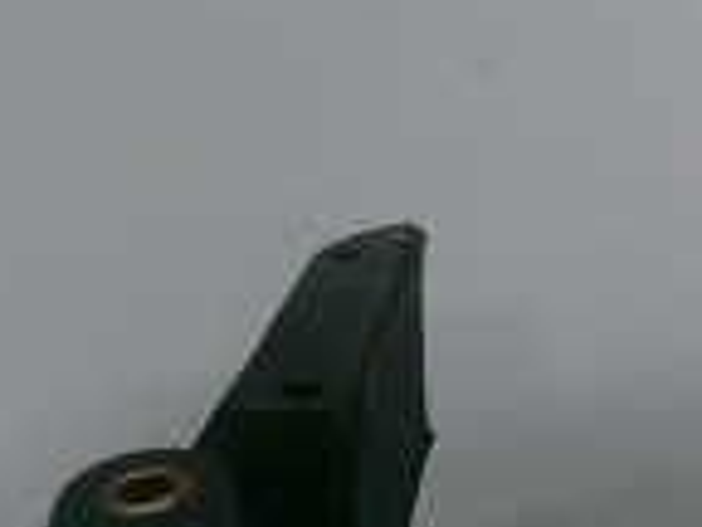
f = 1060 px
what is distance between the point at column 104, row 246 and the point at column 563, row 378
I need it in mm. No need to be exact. 65 millimetres.
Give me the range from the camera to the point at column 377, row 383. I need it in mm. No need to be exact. 80 millimetres.
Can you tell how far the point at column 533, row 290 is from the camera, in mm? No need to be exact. 140 millimetres.
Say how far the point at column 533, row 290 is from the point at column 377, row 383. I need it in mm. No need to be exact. 64 millimetres.
